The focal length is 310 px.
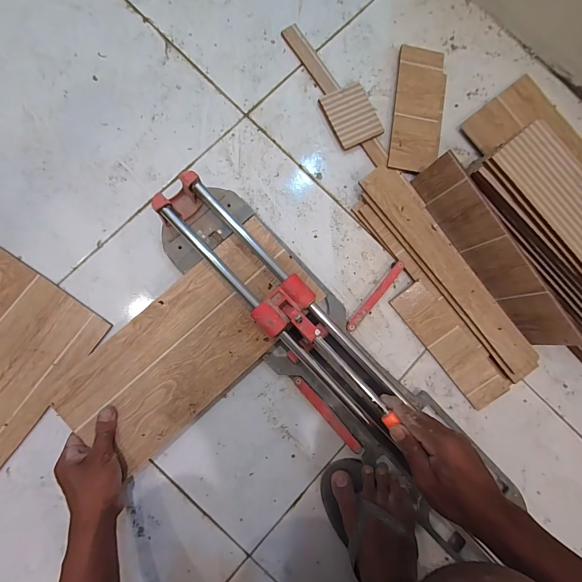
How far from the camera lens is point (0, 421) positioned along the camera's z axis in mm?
445

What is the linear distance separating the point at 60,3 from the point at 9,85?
6.62 inches

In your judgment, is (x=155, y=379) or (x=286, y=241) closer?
(x=155, y=379)

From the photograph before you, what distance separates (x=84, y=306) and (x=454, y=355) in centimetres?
59.1

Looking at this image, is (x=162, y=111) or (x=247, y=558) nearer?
(x=247, y=558)

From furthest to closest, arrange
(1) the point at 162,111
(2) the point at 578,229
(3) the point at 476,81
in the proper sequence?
(3) the point at 476,81 → (1) the point at 162,111 → (2) the point at 578,229

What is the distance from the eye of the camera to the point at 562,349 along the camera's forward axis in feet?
1.787

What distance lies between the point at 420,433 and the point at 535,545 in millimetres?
132

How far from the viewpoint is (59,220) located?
1.616ft

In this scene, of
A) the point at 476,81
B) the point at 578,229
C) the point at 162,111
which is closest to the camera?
the point at 578,229

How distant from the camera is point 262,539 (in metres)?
0.471

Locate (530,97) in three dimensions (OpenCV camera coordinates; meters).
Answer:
(0.442, -0.356, 0.573)

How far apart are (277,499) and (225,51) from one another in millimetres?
751

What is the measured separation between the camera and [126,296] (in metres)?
0.484

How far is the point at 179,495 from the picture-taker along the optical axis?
466mm

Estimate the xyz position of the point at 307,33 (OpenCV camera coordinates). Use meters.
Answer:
(0.029, -0.464, 0.561)

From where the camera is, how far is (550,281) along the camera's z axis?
18.53 inches

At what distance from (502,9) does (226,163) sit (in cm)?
60.3

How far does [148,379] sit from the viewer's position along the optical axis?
450mm

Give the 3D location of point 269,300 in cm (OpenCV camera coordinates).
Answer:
(-3.0, 1.3, 42.3)

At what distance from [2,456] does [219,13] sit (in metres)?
0.793

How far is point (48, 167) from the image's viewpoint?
1.632 feet

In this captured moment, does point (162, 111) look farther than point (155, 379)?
Yes
